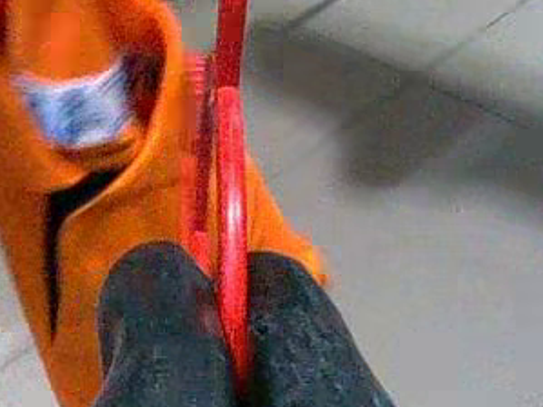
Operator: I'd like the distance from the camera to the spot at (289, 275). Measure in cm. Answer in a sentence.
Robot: Looking through the camera, the spot at (289, 275) is about 8.4 cm away.
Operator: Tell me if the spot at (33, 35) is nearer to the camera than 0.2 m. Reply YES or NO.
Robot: NO
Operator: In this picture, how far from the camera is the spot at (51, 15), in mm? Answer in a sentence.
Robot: Relative to the camera, the spot at (51, 15) sits at a depth of 273 mm.
